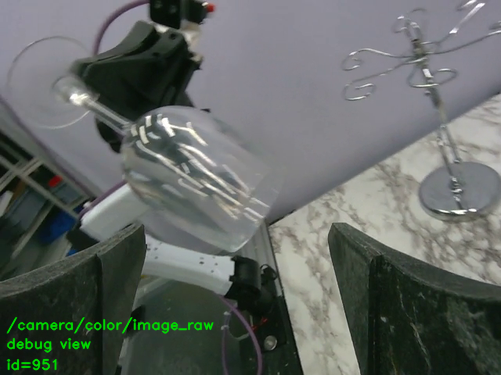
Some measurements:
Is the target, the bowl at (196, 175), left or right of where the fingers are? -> left
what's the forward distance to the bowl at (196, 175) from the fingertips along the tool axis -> 28 millimeters
